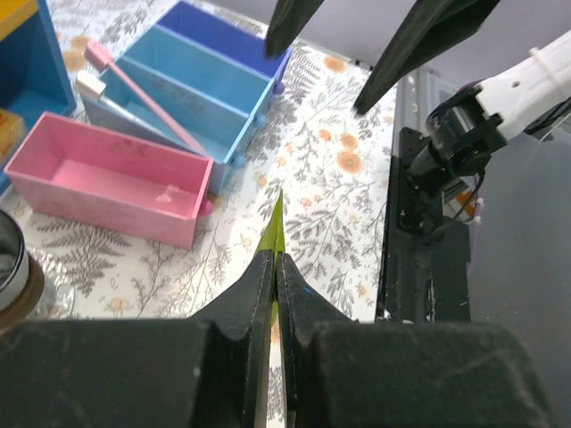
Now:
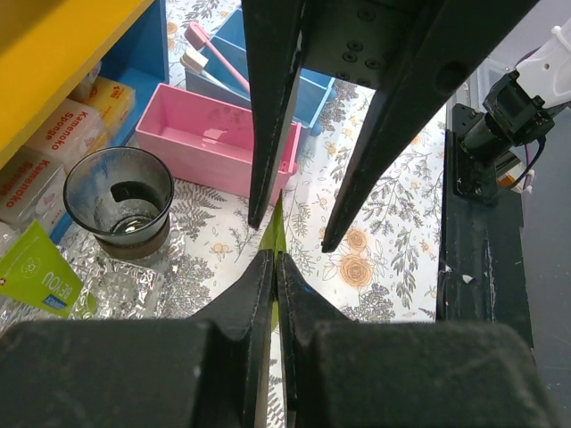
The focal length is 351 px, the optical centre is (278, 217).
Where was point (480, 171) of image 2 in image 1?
[425, 202]
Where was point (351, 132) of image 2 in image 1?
[286, 161]
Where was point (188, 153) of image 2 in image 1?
[74, 197]
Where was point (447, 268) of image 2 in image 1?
[386, 314]
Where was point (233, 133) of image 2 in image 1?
[140, 167]
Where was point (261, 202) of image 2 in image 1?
moved
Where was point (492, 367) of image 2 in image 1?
on the gripper
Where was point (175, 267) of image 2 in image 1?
hidden
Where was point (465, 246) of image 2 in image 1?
[406, 287]
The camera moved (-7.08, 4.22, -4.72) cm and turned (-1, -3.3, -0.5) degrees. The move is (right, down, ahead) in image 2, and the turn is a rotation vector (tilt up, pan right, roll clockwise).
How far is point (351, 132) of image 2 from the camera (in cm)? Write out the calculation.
Same point in image 1: (286, 161)
Lens distortion: small
With the camera's turn undone = (286, 161) rotated by (1, 3.3, 0.5) degrees = (307, 155)
Disparity in x = 307 - 351 = -44 px
Pixels from centre = 307 - 278 = 29 px
Depth = (focal length * move right - pixels from centre * move ahead) / disparity = (351 * (-7.08) - 29 * (-4.72)) / (-44) = (-2485.08 - (-136.88)) / (-44) = -2348.2 / (-44) = 53.4 cm
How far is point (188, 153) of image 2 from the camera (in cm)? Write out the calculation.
Same point in image 1: (74, 197)
Lens distortion: small
With the camera's turn undone = (74, 197) rotated by (1, 3.3, 0.5) degrees = (100, 190)
Disparity in x = 100 - 188 = -88 px
Pixels from centre = 100 - 278 = -178 px
Depth = (focal length * move right - pixels from centre * move ahead) / disparity = (351 * (-7.08) - (-178) * (-4.72)) / (-88) = (-2485.08 - 840.16) / (-88) = -3325.24 / (-88) = 37.8 cm
